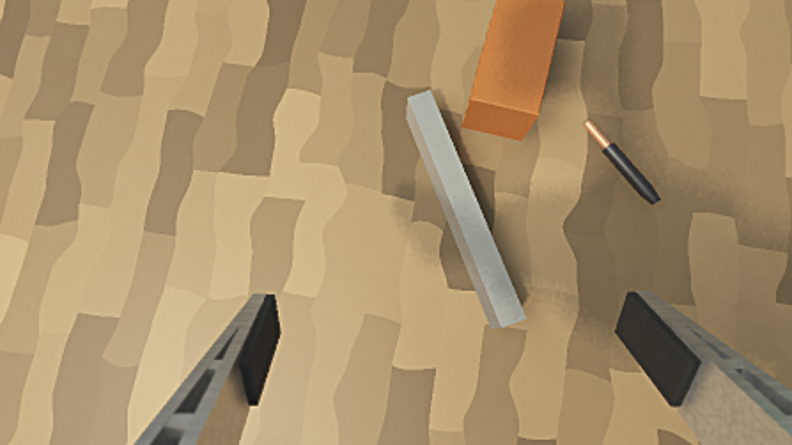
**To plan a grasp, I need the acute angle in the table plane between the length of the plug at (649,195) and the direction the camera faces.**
38°

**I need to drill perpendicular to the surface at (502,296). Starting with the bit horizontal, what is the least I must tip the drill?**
89°

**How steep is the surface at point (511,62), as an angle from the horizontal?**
0°

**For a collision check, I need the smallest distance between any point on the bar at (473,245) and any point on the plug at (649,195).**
3.0 inches

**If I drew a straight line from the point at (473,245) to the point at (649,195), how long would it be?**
3.9 inches

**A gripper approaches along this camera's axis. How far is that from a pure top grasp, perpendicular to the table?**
16°

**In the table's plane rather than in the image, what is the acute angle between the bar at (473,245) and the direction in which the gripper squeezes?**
71°

